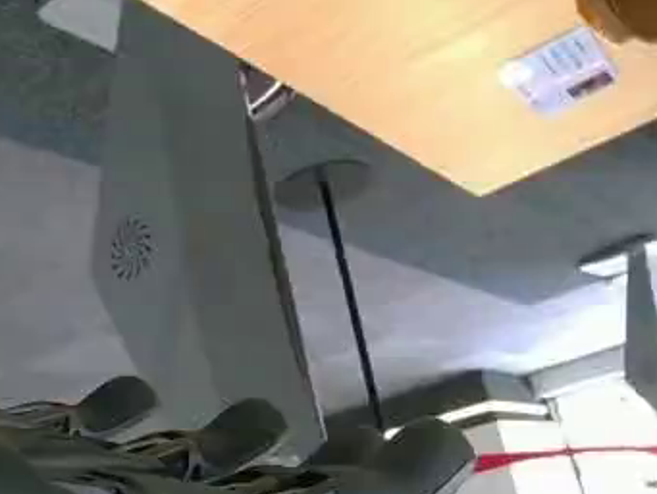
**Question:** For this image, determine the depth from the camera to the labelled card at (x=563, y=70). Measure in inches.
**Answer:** 20.0 inches.

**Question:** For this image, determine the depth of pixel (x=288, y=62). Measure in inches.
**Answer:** 16.9 inches.

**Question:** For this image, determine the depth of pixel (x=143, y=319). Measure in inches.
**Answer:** 45.2 inches.

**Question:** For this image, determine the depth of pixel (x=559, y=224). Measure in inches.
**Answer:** 122.3 inches.

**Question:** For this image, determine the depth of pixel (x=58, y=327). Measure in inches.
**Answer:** 112.0 inches.

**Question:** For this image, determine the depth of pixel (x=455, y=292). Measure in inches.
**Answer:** 141.8 inches.

